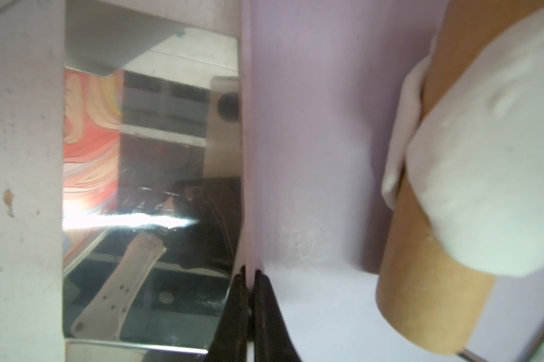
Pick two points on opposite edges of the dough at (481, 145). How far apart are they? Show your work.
Actual span ≈ 5.7 cm
Edge pixels: (481, 52), (481, 270)
Span in pixels = 270 − 52 = 218 px
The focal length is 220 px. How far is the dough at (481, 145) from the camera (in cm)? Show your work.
Distance from the camera = focal length × actual span ÷ span in pixels = 220 × 5.7 ÷ 218 = 5.8 cm
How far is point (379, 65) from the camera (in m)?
0.08
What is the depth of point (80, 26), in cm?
7.3
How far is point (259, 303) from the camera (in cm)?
7.5
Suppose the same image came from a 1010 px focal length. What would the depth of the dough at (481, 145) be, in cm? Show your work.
Distance from the camera = focal length × actual span ÷ span in pixels = 1010 × 5.7 ÷ 218 = 26.4 cm
